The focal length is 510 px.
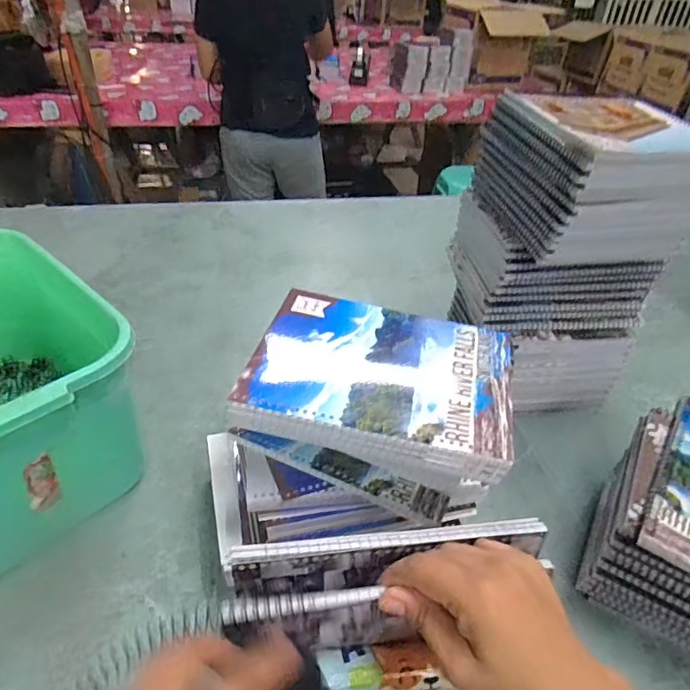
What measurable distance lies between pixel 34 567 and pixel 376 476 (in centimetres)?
32.9

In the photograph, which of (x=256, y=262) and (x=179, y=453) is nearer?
(x=179, y=453)

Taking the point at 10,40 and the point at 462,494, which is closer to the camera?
the point at 462,494

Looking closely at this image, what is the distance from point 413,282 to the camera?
94.7cm

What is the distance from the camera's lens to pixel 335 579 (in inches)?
12.60

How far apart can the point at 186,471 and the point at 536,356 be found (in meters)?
0.428

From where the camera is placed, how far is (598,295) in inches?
23.15

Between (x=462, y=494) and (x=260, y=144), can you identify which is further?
(x=260, y=144)

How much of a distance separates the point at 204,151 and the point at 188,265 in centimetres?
196.1

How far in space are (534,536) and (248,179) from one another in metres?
1.972

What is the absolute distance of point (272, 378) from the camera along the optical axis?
376 mm

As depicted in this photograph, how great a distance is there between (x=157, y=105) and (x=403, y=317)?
2.007 m

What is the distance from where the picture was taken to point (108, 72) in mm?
2385

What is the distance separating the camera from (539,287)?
1.874 feet

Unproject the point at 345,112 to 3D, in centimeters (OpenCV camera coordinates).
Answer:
(0.2, -100.6, 219.9)

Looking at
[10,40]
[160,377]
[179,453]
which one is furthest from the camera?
[10,40]

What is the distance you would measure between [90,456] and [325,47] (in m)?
2.006

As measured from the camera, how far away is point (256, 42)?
5.851 feet

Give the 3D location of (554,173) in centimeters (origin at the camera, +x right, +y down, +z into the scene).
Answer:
(19.9, -16.3, 48.3)

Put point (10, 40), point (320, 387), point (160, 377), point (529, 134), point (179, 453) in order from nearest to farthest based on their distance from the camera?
point (320, 387)
point (529, 134)
point (179, 453)
point (160, 377)
point (10, 40)

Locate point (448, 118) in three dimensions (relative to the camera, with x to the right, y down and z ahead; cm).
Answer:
(48.7, -107.2, 239.8)

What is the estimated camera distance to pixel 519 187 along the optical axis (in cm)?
54.2

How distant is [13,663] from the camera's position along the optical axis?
40.4 cm
